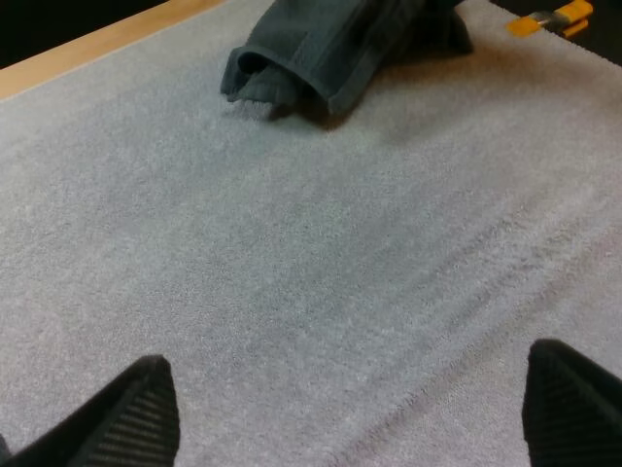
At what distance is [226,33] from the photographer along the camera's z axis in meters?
0.66

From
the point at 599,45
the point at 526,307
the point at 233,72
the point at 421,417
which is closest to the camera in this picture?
the point at 421,417

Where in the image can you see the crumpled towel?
(326,44)

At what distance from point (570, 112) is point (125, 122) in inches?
17.06

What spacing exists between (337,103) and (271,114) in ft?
0.24

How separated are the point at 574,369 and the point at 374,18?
0.51m

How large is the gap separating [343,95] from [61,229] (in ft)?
0.89

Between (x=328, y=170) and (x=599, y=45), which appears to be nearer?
(x=328, y=170)

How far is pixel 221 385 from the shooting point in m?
0.40

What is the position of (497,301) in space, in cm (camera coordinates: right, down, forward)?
(13.2, 4.3, 45.1)

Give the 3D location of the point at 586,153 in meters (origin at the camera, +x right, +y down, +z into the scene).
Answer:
(0.244, -0.084, 0.554)

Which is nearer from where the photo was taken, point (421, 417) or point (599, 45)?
point (421, 417)

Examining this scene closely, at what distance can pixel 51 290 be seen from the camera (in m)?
0.45

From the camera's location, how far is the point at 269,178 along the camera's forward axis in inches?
20.69

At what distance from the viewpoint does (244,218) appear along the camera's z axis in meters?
0.50

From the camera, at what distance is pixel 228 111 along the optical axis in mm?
580

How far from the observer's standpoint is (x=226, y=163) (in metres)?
0.54

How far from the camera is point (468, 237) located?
0.49m
